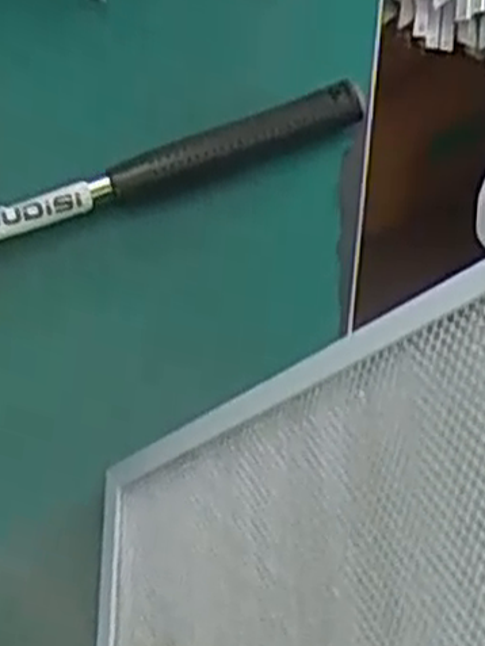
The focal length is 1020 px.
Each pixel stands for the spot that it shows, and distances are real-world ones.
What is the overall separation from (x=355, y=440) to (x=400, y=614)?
60 millimetres

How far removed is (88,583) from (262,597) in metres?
0.11

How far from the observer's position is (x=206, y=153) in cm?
51.9

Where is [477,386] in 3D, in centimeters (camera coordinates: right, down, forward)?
(6.8, 1.9, 29.8)

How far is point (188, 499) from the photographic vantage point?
0.40 m

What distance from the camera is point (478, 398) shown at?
29.6 centimetres

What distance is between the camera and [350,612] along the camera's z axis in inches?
12.61

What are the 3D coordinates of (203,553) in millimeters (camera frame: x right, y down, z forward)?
(-15, 89, 388)

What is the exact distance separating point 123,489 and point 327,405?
0.437 feet

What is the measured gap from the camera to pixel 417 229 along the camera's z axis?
1194 millimetres

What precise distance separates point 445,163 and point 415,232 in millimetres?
96

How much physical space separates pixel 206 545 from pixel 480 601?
0.14 m

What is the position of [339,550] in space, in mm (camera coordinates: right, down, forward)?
(32, 75, 331)

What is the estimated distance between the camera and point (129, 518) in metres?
0.43

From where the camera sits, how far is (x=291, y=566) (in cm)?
34.7

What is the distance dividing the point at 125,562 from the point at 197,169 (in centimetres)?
20.2

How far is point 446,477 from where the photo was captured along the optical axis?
301mm

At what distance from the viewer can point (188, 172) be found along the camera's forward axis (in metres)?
0.52
